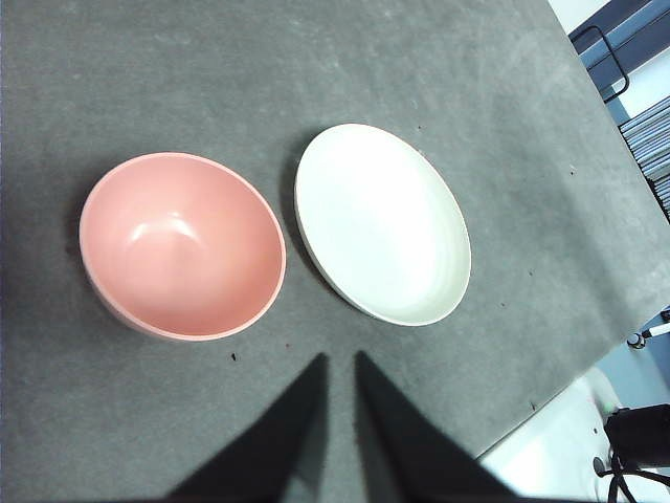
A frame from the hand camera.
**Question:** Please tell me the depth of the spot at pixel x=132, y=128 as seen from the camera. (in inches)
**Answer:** 14.0 inches.

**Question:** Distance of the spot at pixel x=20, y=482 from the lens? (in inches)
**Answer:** The spot at pixel x=20, y=482 sits about 9.5 inches away.

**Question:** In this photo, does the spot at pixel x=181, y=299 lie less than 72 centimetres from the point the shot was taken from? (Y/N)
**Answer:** Y

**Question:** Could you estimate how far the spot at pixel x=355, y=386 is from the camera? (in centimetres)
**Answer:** I'd estimate 37.5 centimetres.

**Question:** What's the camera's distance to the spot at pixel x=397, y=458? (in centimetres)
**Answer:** The spot at pixel x=397, y=458 sits about 7.5 centimetres away.

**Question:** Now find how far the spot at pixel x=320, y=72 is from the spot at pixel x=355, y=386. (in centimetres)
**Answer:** I get 32.1 centimetres.

